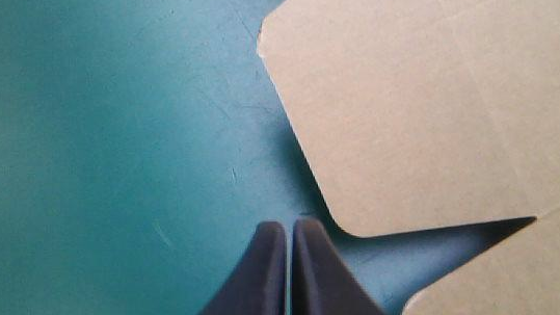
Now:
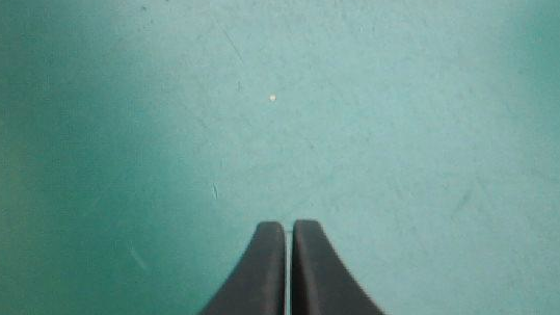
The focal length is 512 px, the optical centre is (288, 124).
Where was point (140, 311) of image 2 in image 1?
[166, 285]
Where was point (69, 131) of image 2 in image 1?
[96, 117]
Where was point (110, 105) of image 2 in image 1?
[134, 92]
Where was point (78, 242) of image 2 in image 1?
[107, 221]
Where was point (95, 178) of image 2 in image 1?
[121, 161]
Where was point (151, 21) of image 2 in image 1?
[171, 10]
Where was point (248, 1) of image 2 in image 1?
out of view
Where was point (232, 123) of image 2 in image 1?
[250, 110]
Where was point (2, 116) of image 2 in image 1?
[33, 102]
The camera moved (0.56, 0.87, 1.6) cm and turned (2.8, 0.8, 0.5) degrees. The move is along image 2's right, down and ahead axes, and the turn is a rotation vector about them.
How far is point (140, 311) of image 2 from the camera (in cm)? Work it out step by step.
In image 1: (166, 285)
Lens distortion: small
Corrected for the turn = (166, 285) rotated by (-2.8, -0.8, -0.5) degrees = (158, 315)
Disparity in x = 158 - 140 = 18 px
Pixels from centre = 158 - 288 = -130 px
Depth = (focal length * move right - pixels from centre * move ahead) / disparity = (512 * 0.56 - (-130) * 1.6) / 18 = (286.72 - (-208)) / 18 = 494.72 / 18 = 27.5 cm
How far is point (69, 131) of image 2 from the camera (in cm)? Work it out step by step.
In image 1: (96, 117)
Lens distortion: small
Corrected for the turn = (96, 117) rotated by (-2.8, -0.8, -0.5) degrees = (88, 144)
Disparity in x = 88 - 69 = 19 px
Pixels from centre = 88 - 288 = -200 px
Depth = (focal length * move right - pixels from centre * move ahead) / disparity = (512 * 0.56 - (-200) * 1.6) / 19 = (286.72 - (-320)) / 19 = 606.72 / 19 = 31.9 cm
